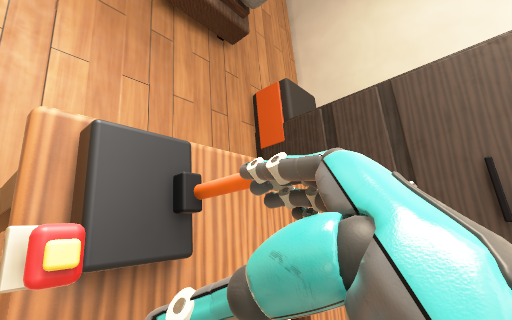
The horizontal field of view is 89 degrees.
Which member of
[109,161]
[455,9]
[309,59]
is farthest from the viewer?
[309,59]

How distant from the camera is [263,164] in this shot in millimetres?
120

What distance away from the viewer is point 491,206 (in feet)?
3.16

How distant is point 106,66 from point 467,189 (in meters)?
1.56

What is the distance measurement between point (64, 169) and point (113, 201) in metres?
0.07

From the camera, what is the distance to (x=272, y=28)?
8.031 feet

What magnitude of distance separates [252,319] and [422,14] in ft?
8.22

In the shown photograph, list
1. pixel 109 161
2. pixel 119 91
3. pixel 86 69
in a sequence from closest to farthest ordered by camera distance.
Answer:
pixel 109 161 → pixel 86 69 → pixel 119 91

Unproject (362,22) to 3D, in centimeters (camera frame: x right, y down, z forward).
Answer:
(91.2, -117.7, 223.8)

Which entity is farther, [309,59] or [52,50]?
[309,59]

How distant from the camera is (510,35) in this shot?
1.00m

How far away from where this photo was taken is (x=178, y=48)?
1478mm

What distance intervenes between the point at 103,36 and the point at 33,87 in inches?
15.47

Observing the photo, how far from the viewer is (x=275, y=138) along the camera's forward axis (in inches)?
65.82

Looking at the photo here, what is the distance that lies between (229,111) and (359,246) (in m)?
1.68

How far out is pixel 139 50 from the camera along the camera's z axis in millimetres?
1278

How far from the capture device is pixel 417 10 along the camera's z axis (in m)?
1.96

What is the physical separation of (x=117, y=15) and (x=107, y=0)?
0.07 m

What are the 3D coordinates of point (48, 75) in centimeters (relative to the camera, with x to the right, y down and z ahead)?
(-75.9, -30.9, 95.6)

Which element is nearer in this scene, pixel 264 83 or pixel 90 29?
pixel 90 29

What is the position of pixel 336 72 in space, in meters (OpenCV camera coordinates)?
(0.716, -0.778, 2.325)

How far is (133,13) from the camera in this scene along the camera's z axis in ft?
4.28

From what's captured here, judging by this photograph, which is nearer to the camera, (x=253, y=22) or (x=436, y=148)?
(x=436, y=148)
